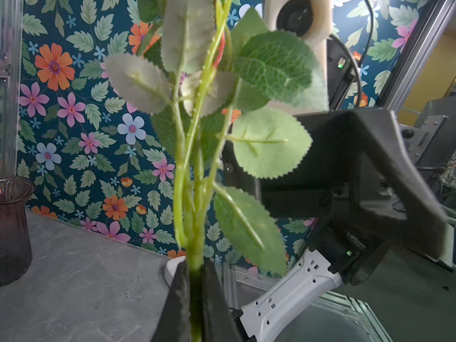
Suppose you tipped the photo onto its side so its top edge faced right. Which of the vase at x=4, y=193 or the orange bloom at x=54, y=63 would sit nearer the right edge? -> the orange bloom
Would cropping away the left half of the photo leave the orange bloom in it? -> no
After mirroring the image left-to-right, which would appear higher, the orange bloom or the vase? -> the orange bloom
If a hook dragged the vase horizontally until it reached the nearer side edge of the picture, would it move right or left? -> left
